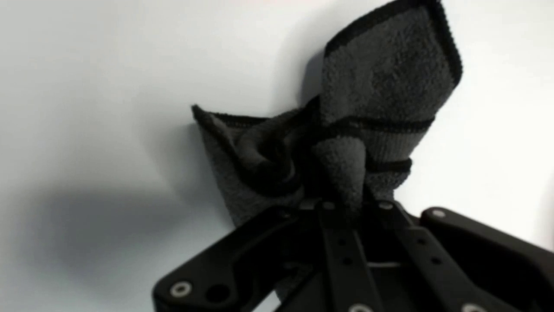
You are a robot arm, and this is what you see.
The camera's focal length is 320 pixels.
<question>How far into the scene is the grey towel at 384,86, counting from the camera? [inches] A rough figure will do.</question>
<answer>5 inches</answer>
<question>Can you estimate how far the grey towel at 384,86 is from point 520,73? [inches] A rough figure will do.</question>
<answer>5 inches</answer>
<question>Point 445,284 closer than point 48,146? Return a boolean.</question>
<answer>true</answer>
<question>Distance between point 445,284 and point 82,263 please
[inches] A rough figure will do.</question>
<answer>7 inches</answer>
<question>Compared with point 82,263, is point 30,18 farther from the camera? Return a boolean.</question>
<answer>false</answer>
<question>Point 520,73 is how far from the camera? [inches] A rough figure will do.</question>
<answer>8 inches</answer>
